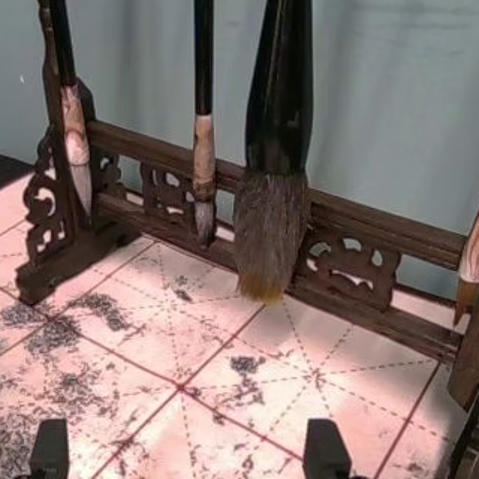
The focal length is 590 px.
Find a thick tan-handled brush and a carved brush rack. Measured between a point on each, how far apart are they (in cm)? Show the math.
Thick tan-handled brush: pixel (271, 207), depth ≈ 23.0 cm
Carved brush rack: pixel (361, 243), depth ≈ 24.3 cm
Gap across the image ≈ 4.2 cm
Depth gap = 24.3 - 23.0 = 1.3 cm
Distance = sqrt(gap across the image^2 + depth gap^2) = sqrt(4.2^2 + 1.3^2) = 4.4 cm
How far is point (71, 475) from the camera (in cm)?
26.3
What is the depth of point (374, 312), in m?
0.255
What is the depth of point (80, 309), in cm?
35.6
